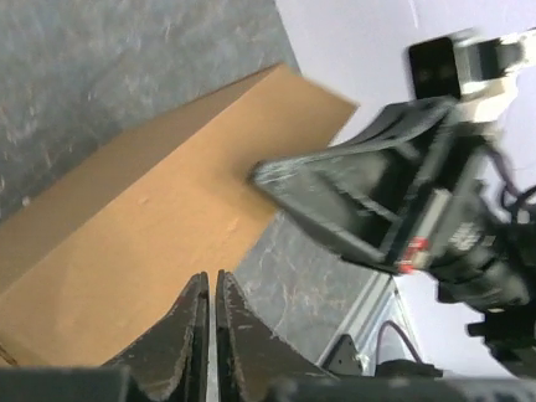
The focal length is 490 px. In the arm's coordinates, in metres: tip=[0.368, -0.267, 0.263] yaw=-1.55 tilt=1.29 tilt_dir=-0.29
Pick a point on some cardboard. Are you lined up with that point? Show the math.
Cardboard: pixel (83, 268)
Going straight down, the gripper lands at: (101, 298)
Gap right in the image ≈ -0.005 m
Gap up in the image ≈ 0.012 m
Image right, in the arm's axes = (cos(yaw), sin(yaw)) = (cos(-1.55), sin(-1.55)) = (0.021, -1.000)
Image up, in the arm's axes = (-sin(yaw), cos(yaw)) = (1.000, 0.021)
Move = gap right × image right + gap up × image up = -0.005 × (0.021, -1.000) + 0.012 × (1.000, 0.021) = (0.012, 0.005) m
New position = tip + move = (0.368, -0.267) + (0.012, 0.005) = (0.380, -0.262) m
Distance to move = √(0.012² + 0.005²) = 0.013 m
Lined up (within 0.02 m)? 0.013 < 0.02, so yes
